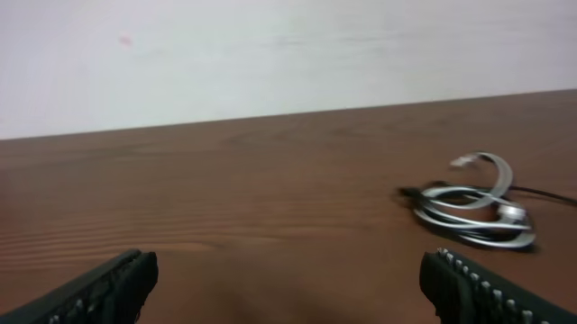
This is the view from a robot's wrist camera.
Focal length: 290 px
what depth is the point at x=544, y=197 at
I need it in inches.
14.3 in
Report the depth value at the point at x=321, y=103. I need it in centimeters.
61.9 cm
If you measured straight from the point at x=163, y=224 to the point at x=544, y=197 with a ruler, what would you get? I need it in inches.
18.6 in
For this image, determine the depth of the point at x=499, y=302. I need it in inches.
2.6 in
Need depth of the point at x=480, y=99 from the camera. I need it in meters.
0.647 m
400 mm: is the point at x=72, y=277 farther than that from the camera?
no
